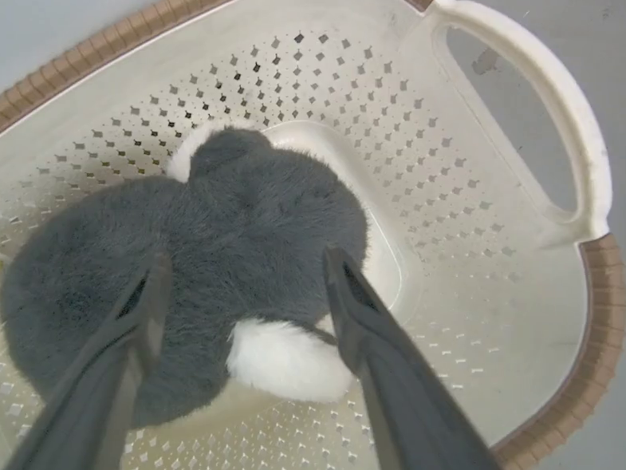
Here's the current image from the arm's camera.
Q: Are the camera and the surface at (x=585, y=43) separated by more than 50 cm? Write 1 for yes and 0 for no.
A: 0
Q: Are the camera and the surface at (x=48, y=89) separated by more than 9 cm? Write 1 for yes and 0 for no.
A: 1
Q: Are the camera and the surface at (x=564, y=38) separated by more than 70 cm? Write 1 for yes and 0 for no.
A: 0
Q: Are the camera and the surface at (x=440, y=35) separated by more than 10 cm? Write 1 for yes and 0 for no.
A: 1
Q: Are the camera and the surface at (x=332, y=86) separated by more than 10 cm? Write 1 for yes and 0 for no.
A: 1
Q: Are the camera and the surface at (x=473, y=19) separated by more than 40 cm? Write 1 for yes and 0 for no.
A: 0
